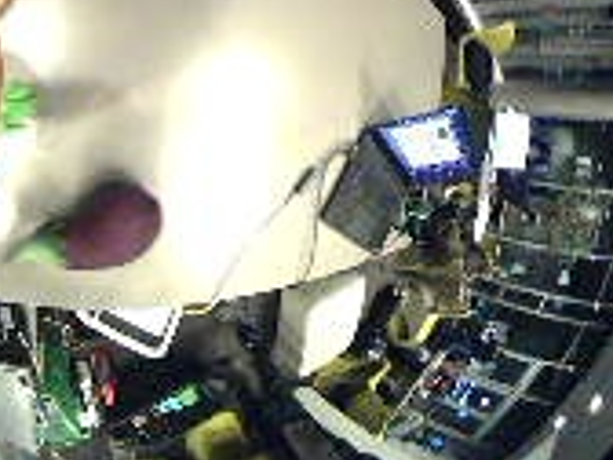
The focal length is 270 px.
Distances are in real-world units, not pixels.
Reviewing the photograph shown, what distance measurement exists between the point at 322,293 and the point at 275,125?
1282 millimetres

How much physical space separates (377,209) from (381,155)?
16.3cm

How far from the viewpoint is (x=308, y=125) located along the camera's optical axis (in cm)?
52.9

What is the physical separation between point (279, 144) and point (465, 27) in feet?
11.524

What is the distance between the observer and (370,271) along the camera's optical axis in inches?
104.22

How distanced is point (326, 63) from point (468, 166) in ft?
1.721

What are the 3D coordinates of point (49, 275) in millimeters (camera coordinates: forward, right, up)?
(307, -350, -109)

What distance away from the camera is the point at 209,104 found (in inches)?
14.36

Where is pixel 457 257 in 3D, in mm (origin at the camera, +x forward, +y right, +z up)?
(1531, 831, -211)

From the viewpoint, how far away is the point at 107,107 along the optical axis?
0.266 metres

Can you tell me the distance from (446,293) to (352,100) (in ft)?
4.618

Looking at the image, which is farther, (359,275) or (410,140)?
(359,275)

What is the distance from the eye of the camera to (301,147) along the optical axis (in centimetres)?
53.8

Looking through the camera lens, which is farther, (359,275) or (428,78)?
(359,275)

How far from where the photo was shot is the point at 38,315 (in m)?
0.824

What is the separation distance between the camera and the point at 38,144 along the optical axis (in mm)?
227

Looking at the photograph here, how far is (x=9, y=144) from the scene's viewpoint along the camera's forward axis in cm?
20.1

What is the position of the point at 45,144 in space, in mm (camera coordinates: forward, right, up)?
(233, -319, 70)

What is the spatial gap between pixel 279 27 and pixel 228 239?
1.307 ft

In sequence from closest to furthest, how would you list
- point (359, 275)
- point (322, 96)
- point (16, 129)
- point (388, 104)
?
point (16, 129) → point (322, 96) → point (388, 104) → point (359, 275)

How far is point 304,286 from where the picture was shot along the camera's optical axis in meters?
1.675

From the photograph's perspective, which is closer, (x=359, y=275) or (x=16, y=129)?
(x=16, y=129)

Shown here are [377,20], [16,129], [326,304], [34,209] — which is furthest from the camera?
[326,304]
